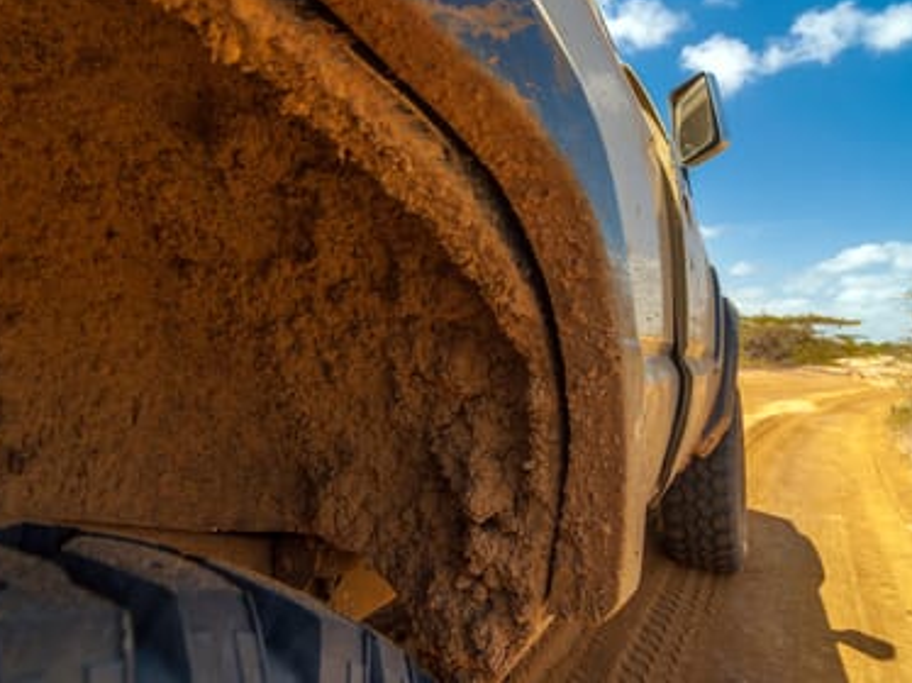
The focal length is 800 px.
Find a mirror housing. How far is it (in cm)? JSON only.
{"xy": [698, 120], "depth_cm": 197.0}
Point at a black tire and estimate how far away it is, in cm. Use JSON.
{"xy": [708, 508], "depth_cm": 257.7}
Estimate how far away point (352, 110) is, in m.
0.871
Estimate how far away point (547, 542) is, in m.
1.151
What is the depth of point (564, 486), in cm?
113.7
